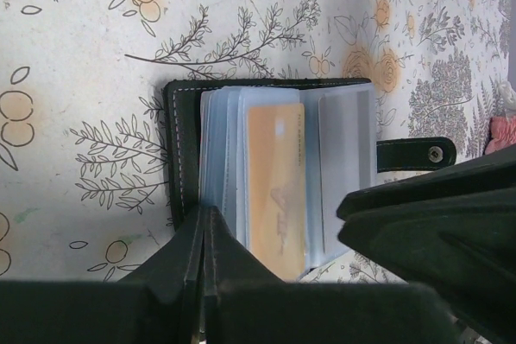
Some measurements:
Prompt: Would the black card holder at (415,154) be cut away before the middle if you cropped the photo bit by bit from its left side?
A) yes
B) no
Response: B) no

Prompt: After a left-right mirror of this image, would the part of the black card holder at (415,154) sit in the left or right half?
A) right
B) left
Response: B) left

